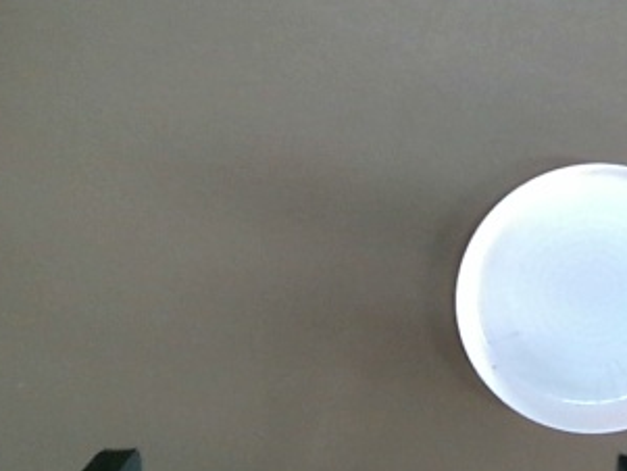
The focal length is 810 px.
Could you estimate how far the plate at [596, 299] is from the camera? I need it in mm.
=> 532 millimetres
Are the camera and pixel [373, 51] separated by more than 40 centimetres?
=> yep
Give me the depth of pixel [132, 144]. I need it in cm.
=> 57.3 centimetres
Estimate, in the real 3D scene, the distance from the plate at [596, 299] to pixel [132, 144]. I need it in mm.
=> 335 millimetres
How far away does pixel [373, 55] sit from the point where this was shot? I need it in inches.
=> 20.9 inches
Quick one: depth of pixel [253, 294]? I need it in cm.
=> 58.0 centimetres
